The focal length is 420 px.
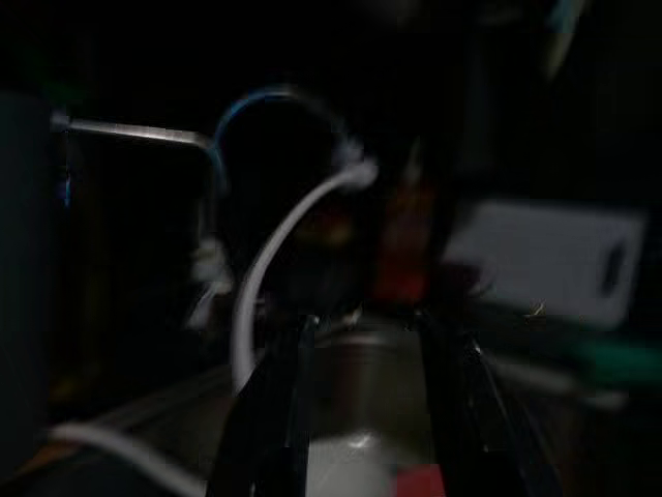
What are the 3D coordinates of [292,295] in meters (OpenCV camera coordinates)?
(-0.062, 0.073, 0.616)

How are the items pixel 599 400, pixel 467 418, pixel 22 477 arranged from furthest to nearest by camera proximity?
pixel 599 400, pixel 22 477, pixel 467 418

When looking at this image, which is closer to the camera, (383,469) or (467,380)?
(467,380)

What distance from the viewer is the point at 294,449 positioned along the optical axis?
0.224 ft

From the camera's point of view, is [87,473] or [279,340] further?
[87,473]

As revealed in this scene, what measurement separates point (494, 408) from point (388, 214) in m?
0.627

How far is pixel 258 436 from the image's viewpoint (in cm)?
7.0

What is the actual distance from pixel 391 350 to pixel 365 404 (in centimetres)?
8.7

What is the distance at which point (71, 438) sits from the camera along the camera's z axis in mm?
331

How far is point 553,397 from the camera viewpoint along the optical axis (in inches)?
19.60

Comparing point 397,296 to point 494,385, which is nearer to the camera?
point 494,385

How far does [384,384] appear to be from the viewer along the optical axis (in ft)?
1.867

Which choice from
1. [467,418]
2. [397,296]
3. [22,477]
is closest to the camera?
[467,418]

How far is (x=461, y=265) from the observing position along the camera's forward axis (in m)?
0.758

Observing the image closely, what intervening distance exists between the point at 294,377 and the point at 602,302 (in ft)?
2.408

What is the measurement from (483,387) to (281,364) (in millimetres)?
39

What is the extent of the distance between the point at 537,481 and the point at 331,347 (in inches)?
19.44

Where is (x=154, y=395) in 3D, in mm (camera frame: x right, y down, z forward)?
(-173, 144, 401)

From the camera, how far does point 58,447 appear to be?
1.059ft

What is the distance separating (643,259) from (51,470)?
78.3cm

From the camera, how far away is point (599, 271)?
67.0cm

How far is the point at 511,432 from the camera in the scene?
0.069m

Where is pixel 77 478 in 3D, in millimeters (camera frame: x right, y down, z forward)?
(-197, 178, 318)
